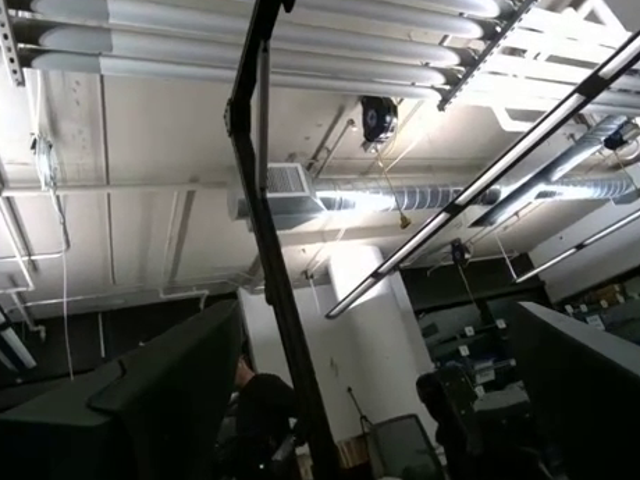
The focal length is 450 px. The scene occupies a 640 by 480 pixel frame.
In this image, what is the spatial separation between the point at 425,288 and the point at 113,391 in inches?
213.39

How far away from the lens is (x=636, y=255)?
183.14 inches

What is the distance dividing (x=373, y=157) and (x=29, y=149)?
7.280 ft

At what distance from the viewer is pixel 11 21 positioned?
4.726 ft

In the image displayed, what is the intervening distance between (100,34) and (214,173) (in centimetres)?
157.1

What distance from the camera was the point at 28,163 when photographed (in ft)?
8.85

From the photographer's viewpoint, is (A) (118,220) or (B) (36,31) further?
(A) (118,220)

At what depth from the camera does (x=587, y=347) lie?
0.08 m

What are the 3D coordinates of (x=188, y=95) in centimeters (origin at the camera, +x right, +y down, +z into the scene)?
(-70.8, -78.4, 248.1)

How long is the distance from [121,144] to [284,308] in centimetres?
226.4

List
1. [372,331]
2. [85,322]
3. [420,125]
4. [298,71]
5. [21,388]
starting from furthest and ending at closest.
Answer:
[372,331] → [85,322] → [21,388] → [420,125] → [298,71]

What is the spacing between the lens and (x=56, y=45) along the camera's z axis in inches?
60.86

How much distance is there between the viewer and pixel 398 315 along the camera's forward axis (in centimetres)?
503.6

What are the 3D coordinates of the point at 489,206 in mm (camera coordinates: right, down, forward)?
(1549, -306, 4054)

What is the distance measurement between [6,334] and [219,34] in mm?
2626

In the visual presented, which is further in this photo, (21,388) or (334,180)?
(21,388)

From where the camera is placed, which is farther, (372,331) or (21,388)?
(372,331)

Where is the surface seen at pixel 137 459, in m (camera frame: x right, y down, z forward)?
(-0.025, 0.030, 0.062)

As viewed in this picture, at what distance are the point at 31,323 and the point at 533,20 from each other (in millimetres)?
4687

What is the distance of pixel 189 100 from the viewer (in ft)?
8.25

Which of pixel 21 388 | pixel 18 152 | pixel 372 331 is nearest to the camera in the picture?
pixel 18 152

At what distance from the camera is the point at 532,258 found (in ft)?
18.37

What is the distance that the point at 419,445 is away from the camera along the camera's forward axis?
3.42 meters
